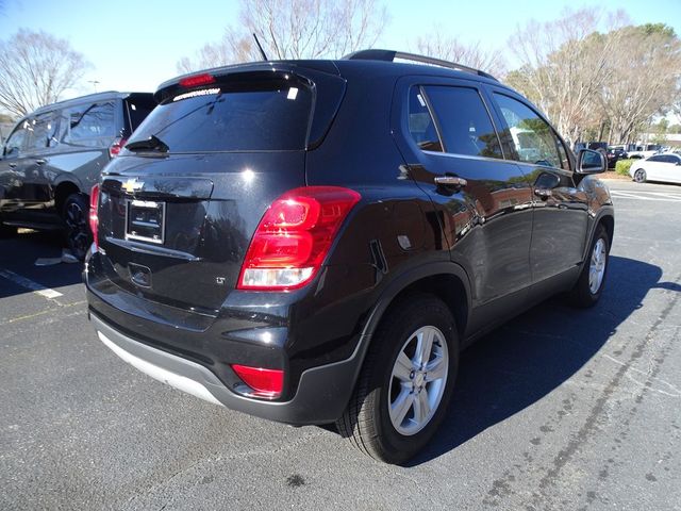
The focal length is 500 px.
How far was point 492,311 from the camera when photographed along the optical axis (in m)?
2.97

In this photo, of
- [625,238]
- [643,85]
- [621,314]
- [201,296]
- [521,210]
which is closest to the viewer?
[201,296]

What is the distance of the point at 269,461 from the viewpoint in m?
2.43

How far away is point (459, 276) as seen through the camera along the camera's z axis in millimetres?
2535

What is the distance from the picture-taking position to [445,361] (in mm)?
2578

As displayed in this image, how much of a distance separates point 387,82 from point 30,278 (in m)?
4.85

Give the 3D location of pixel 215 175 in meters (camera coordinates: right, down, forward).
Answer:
(-0.51, -0.33, 2.02)

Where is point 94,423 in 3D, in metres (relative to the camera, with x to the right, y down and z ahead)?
(-1.35, 0.92, 2.71)

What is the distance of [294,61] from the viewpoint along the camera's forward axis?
88.7 inches

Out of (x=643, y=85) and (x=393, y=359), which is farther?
(x=643, y=85)

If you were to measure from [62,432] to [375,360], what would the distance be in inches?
69.7

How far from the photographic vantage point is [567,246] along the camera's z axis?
381cm

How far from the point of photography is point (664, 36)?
110 ft

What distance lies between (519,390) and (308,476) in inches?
60.2

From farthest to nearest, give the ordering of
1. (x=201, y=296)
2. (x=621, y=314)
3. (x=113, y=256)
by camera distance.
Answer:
(x=621, y=314), (x=113, y=256), (x=201, y=296)

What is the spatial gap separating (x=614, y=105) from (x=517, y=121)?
4558 cm

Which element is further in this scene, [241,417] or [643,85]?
[643,85]

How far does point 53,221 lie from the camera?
6.32 meters

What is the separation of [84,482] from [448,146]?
2.40 metres

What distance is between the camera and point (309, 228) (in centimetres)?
185

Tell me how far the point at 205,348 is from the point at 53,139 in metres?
5.67

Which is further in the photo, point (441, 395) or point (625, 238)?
point (625, 238)

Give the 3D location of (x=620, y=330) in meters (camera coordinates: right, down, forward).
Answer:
(2.35, 0.63, 4.16)
